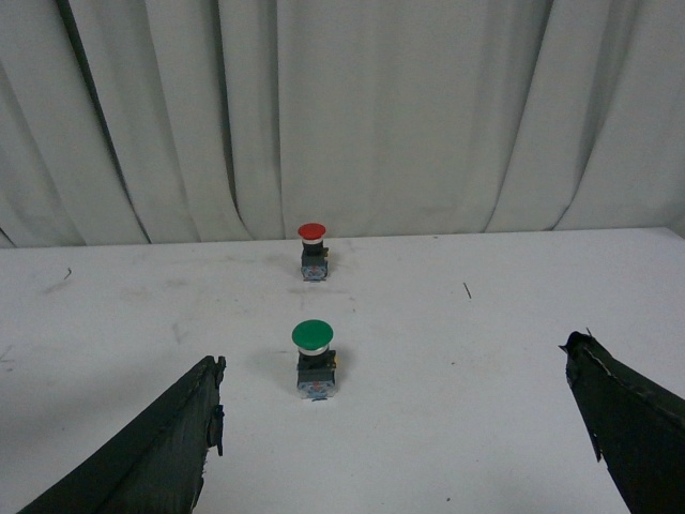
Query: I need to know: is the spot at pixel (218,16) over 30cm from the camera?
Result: Yes.
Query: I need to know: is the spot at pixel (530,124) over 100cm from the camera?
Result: No.
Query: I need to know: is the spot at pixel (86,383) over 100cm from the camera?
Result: No.
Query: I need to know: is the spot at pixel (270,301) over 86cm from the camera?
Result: No.
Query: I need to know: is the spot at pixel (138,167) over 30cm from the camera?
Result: Yes.
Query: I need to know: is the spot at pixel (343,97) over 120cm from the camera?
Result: No.
